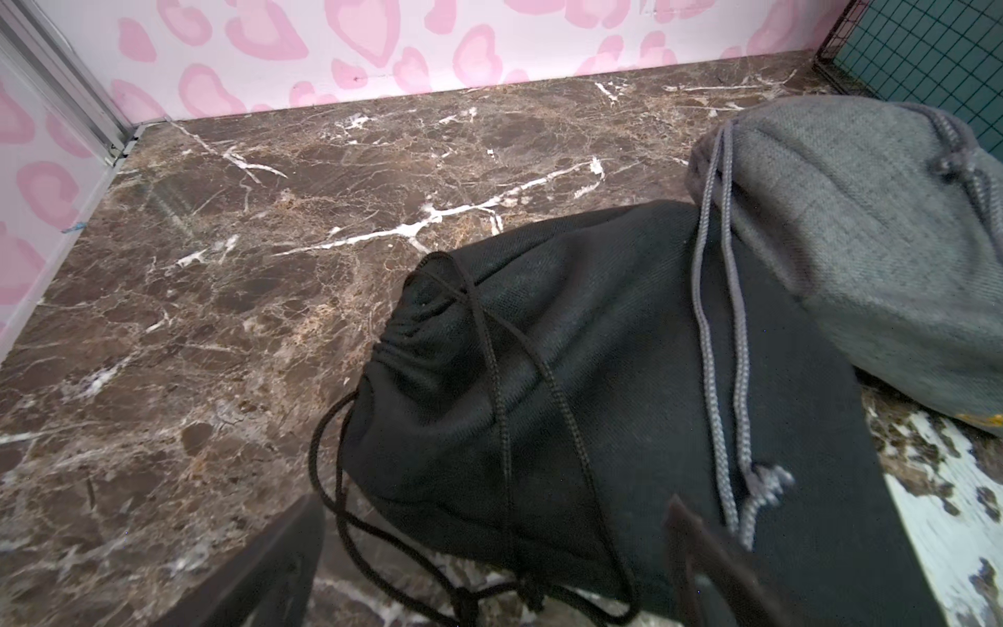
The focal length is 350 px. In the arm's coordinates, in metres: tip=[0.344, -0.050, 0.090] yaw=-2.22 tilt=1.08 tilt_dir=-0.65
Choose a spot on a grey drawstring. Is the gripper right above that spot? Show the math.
Grey drawstring: pixel (768, 479)
Spot straight below the gripper: (489, 525)
Error right in the picture ≈ 0.088 m
Error up in the picture ≈ 0.010 m
Picture right, in the arm's axes = (cos(yaw), sin(yaw)) = (cos(-2.22), sin(-2.22)) = (-0.605, -0.797)
Picture up, in the arm's axes = (-sin(yaw), cos(yaw)) = (0.797, -0.605)
Move = error right * picture right + error up * picture up = 0.088 * (-0.605, -0.797) + 0.010 * (0.797, -0.605) = (-0.045, -0.076) m
New position = tip + move = (0.344, -0.050) + (-0.045, -0.076) = (0.299, -0.126) m
Distance to move = sqrt((-0.045)^2 + (-0.076)^2) = 0.088 m
Lined up (within 0.02 m)? 0.088 >= 0.02, so no
